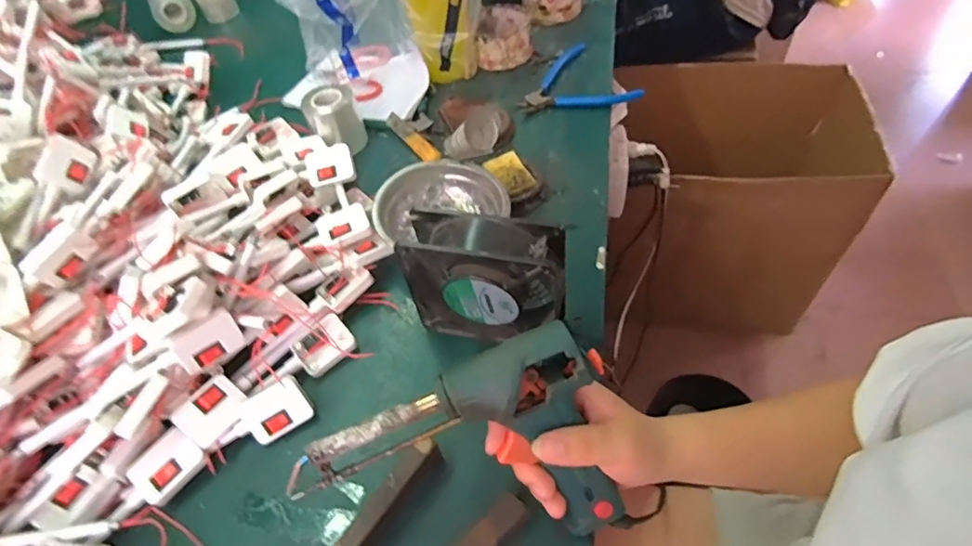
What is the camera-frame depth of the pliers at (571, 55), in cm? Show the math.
Opposite edges: (521, 104), (644, 94)
True span across the line of sight ≈ 15.2 cm
Apparent span = √((644 - 521)² + (104 - 94)²) = 123 px
Focal length ≈ 540 px
Depth = focal length · true span / apparent span = 540 · 15.2 / 123 = 66.7 cm
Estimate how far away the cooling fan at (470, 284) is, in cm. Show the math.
Opposite edges: (395, 249), (564, 249)
True span across the line of sight ≈ 13.3 cm
Apparent span = 564 - 395 = 169 px
Depth = focal length · true span / apparent span = 540 · 13.3 / 169 = 42.5 cm
